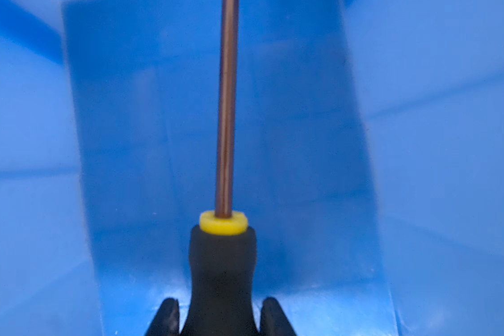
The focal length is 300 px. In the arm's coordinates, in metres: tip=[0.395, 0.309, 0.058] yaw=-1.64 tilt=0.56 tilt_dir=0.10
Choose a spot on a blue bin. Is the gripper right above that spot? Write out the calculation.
Blue bin: pixel (371, 136)
Going straight down, the gripper lands at: (223, 303)
Error right in the picture ≈ 0.057 m
Error up in the picture ≈ 0.051 m
Picture right, in the arm's axes = (cos(yaw), sin(yaw)) = (cos(-1.64), sin(-1.64)) = (-0.069, -0.998)
Picture up, in the arm's axes = (-sin(yaw), cos(yaw)) = (0.998, -0.069)
Move = error right × picture right + error up × picture up = 0.057 × (-0.069, -0.998) + 0.051 × (0.998, -0.069) = (0.047, -0.060) m
Goal = tip + move = (0.395, 0.309) + (0.047, -0.060) = (0.442, 0.249) m
Distance to move = √(0.047² + (-0.060)²) = 0.076 m
Lined up (within 0.02 m)? 0.076 ≥ 0.02, so no
